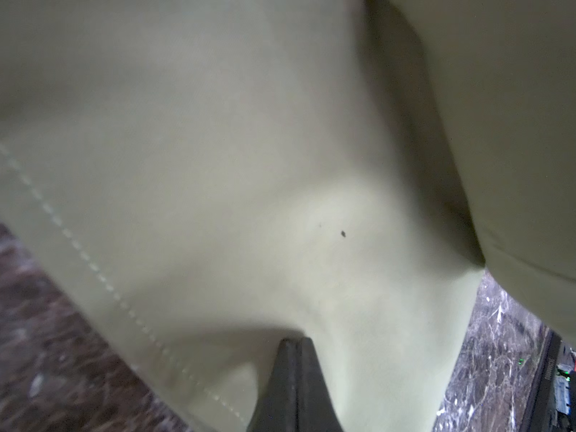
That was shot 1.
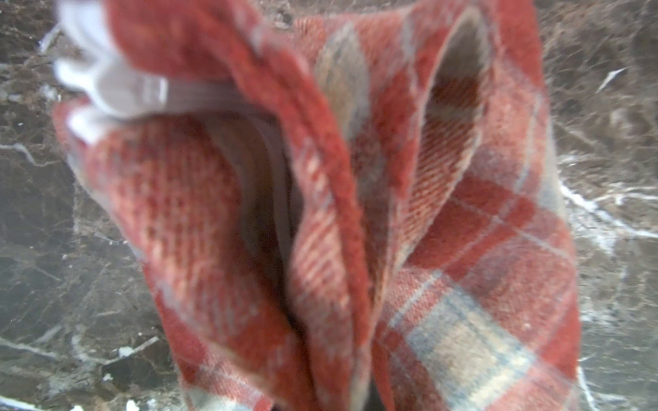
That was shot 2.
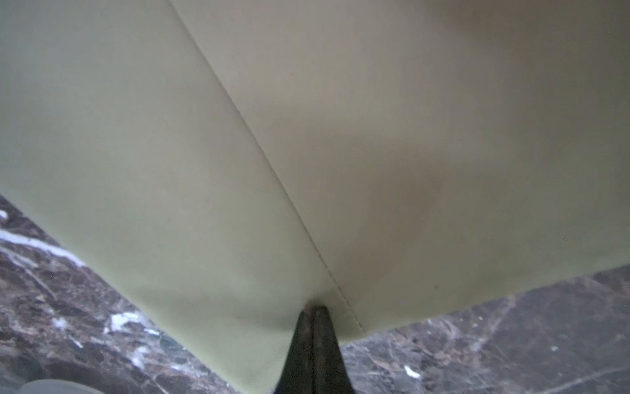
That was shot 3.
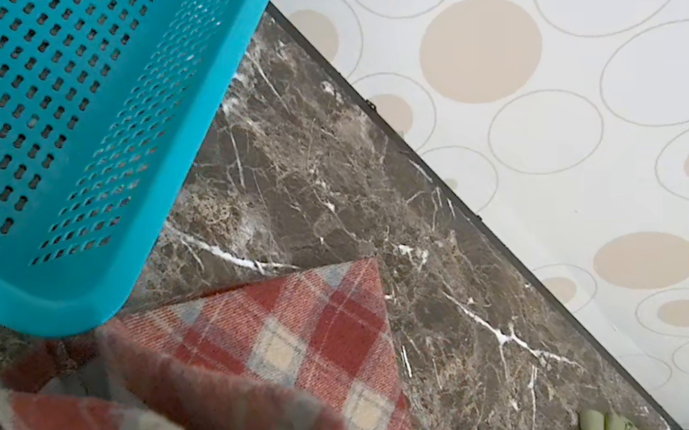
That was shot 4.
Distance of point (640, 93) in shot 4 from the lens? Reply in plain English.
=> Point (640, 93) in shot 4 lies at roughly 0.53 meters from the camera.
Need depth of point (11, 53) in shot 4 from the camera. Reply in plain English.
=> The estimated depth of point (11, 53) in shot 4 from the camera is 0.32 meters.
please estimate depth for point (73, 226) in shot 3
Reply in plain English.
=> The estimated depth of point (73, 226) in shot 3 from the camera is 0.09 meters.
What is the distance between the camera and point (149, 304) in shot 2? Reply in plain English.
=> Point (149, 304) in shot 2 has a depth from the camera of 0.15 meters.
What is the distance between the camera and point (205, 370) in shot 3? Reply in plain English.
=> Along the camera's viewing axis, point (205, 370) in shot 3 is 0.12 meters out.
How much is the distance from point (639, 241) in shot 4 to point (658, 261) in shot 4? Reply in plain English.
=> Between point (639, 241) in shot 4 and point (658, 261) in shot 4, the distance is 0.04 meters.
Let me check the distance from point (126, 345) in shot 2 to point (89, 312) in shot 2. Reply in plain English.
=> Measured in 3D, the distance from point (126, 345) in shot 2 to point (89, 312) in shot 2 is 0.03 meters.
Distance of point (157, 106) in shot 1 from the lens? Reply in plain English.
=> The camera sees point (157, 106) in shot 1 at a depth of 0.07 meters.
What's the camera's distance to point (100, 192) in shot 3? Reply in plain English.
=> As far as I can tell, point (100, 192) in shot 3 is 0.08 meters from the camera.
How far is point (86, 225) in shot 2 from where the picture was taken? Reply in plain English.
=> From where the picture was taken, point (86, 225) in shot 2 is about 0.14 meters away.
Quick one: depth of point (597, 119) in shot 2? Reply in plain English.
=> The camera is separated from point (597, 119) in shot 2 by 0.13 meters.
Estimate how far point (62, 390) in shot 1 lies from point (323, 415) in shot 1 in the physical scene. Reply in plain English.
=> The distance separating point (323, 415) in shot 1 and point (62, 390) in shot 1 is roughly 0.07 meters.
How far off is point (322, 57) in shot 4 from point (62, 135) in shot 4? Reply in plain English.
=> The segment joining point (62, 135) in shot 4 and point (322, 57) in shot 4 has a length of 0.30 meters.
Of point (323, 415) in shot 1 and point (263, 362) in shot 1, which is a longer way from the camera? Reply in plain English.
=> Of point (323, 415) in shot 1 and point (263, 362) in shot 1, the one farther from the camera is point (263, 362) in shot 1.
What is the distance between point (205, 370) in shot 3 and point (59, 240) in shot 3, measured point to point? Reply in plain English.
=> As the crow flies, point (205, 370) in shot 3 to point (59, 240) in shot 3 is 0.09 meters.
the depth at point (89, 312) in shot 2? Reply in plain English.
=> The distance from the camera to point (89, 312) in shot 2 comes out to 0.15 meters.
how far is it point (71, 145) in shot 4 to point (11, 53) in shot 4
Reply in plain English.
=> A straight line from point (71, 145) in shot 4 to point (11, 53) in shot 4 would be 0.06 meters long.
